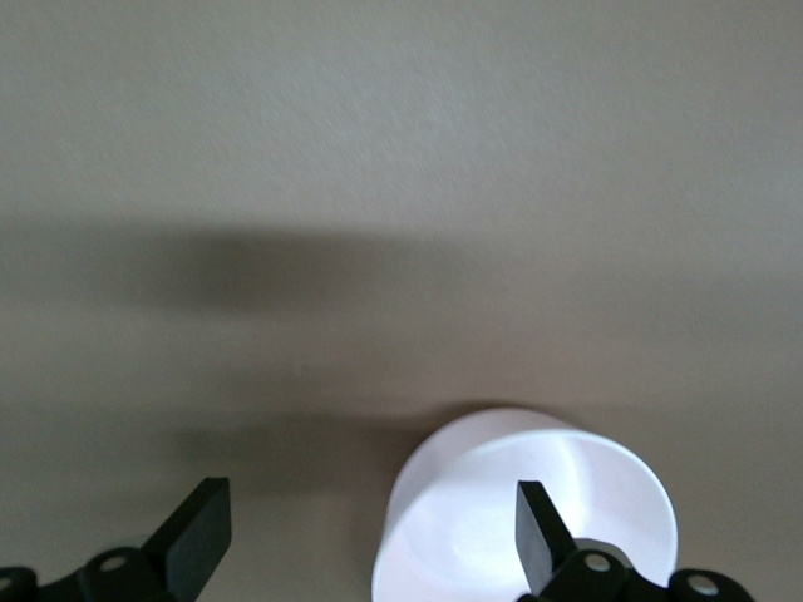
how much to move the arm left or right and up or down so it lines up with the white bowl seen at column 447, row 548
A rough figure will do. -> 3cm right and 5cm down, then it's aligned.
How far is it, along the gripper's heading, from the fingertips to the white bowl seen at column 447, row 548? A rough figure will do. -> That'd be 5cm.
